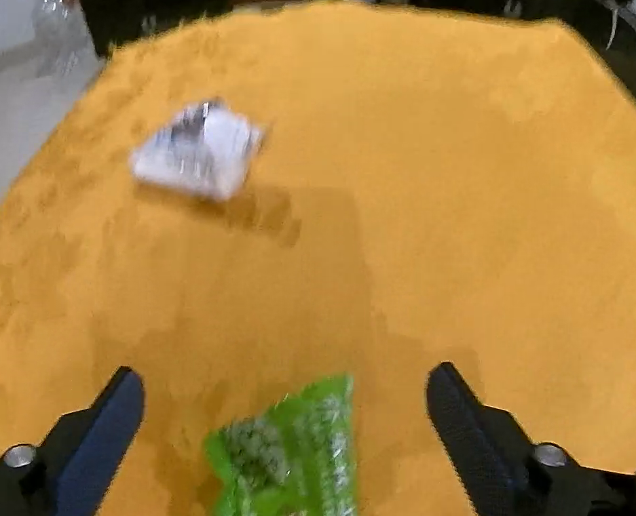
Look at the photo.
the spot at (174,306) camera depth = 18.7 cm
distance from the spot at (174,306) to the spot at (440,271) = 12.6 cm
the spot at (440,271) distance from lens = 19.4 cm
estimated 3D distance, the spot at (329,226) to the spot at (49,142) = 25.8 cm
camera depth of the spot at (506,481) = 6.4 cm
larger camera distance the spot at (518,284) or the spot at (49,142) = the spot at (49,142)
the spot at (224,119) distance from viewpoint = 21.7 cm
